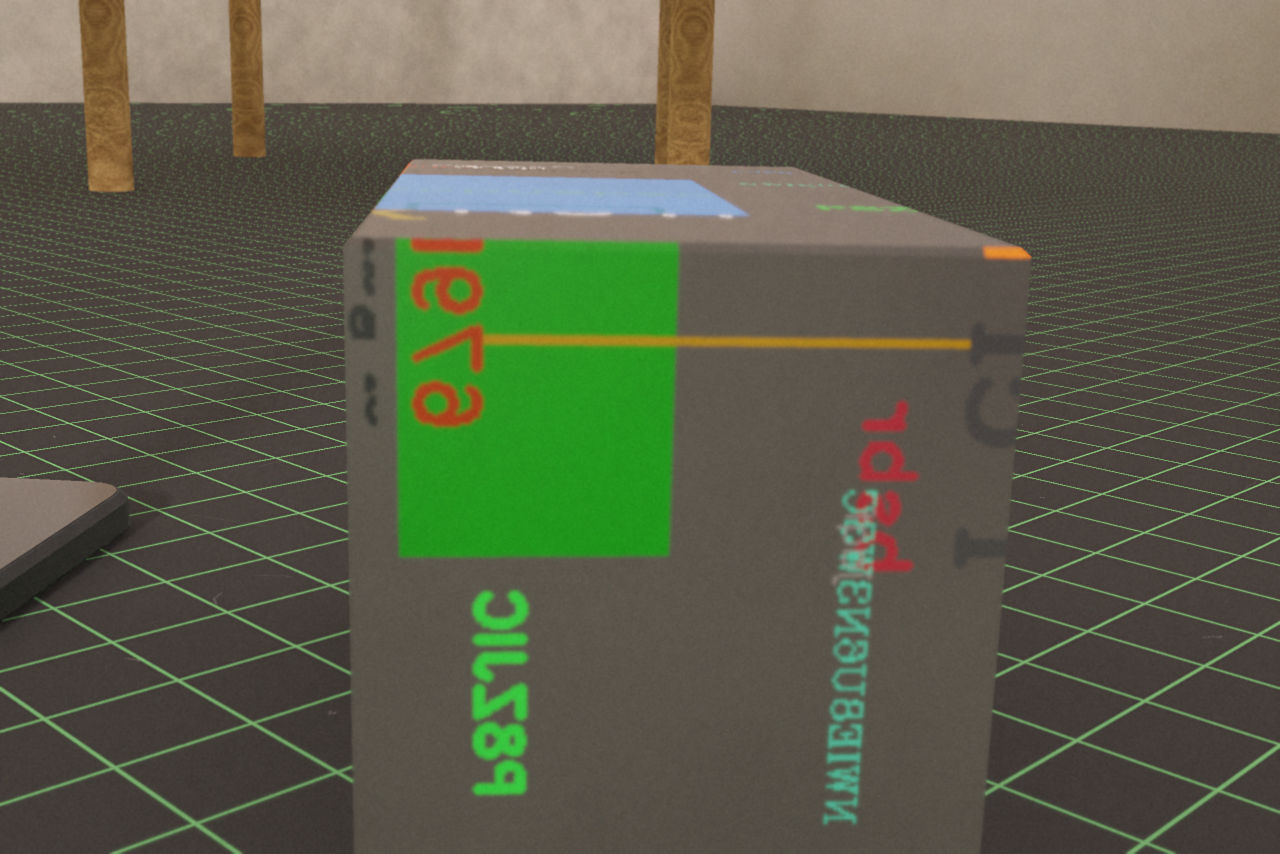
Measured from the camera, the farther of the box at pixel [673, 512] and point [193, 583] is point [193, 583].
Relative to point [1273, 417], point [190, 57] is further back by 2337 millimetres.
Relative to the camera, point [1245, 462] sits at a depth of 369 millimetres.
